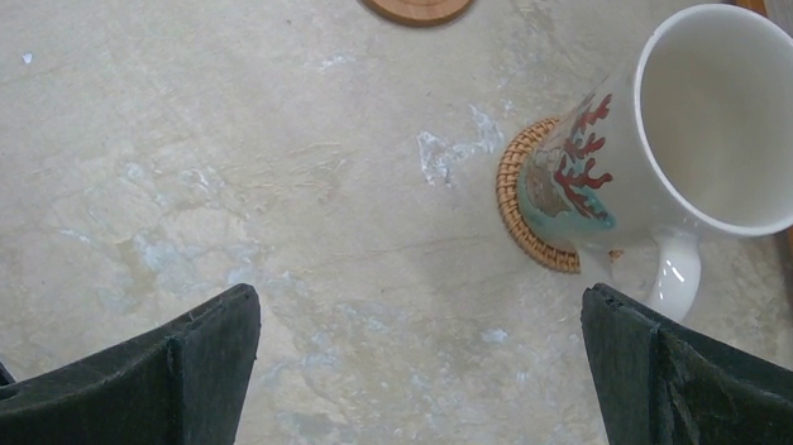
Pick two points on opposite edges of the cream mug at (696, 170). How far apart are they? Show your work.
Actual span ≈ 8.3 cm
Opposite edges: (608, 78), (759, 236)
Span in pixels = √((759 - 608)² + (236 - 78)²) = 219 px
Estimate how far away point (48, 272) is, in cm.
27.7
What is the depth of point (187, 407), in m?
0.104
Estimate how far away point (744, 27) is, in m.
0.220
